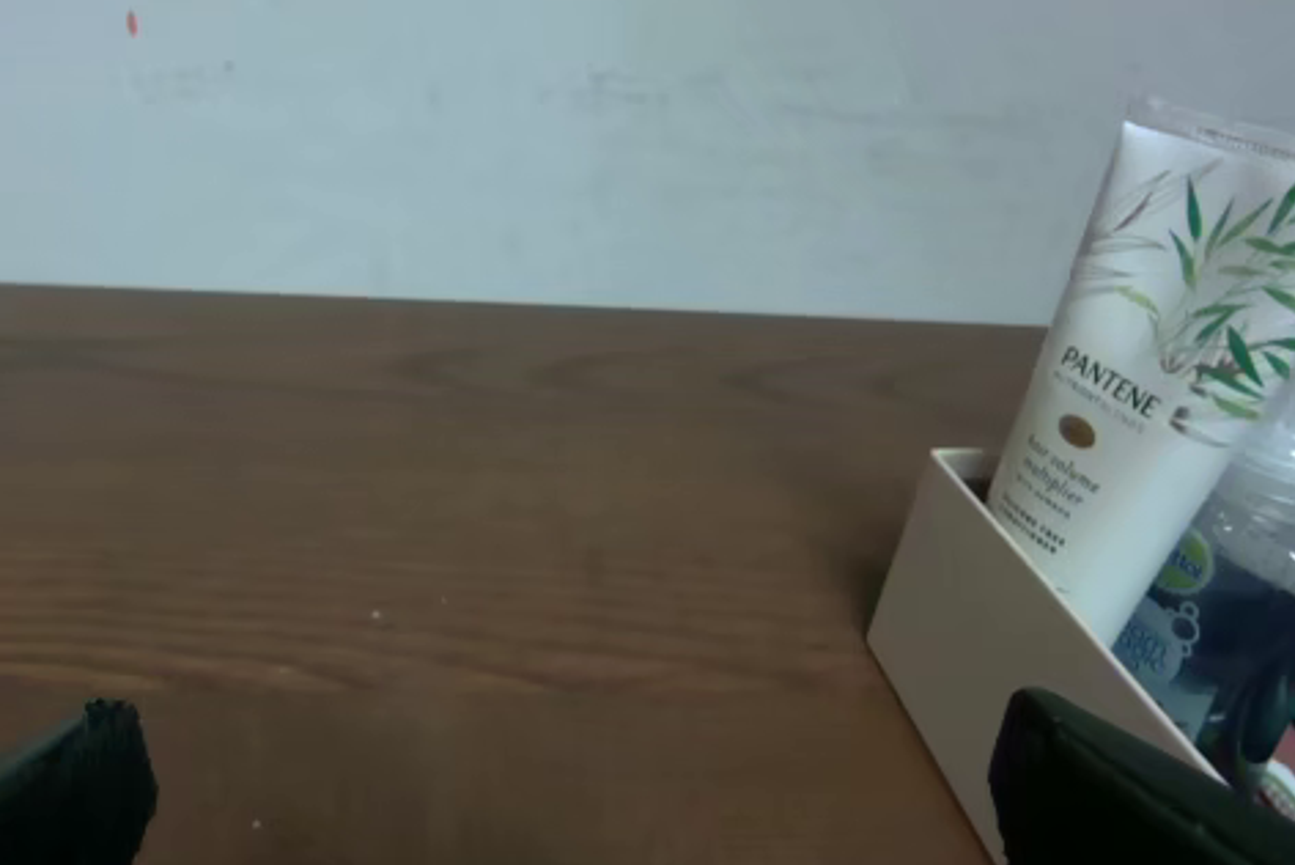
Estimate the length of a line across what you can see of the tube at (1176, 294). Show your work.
True span ≈ 12.8 cm
Opposite edges: (1012, 534), (1286, 136)
Span in the image = √((1286 − 1012)² + (534 − 136)²) = 483 px
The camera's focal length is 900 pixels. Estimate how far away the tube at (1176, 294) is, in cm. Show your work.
Distance = focal length × true span / span in the image = 900 × 12.8 / 483 = 23.9 cm
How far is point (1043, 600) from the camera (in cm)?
25.7
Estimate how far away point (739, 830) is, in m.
0.278
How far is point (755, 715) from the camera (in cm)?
31.8
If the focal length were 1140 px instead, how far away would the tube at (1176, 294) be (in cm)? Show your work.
Distance = focal length × true span / span in the image = 1140 × 12.8 / 483 = 30.2 cm
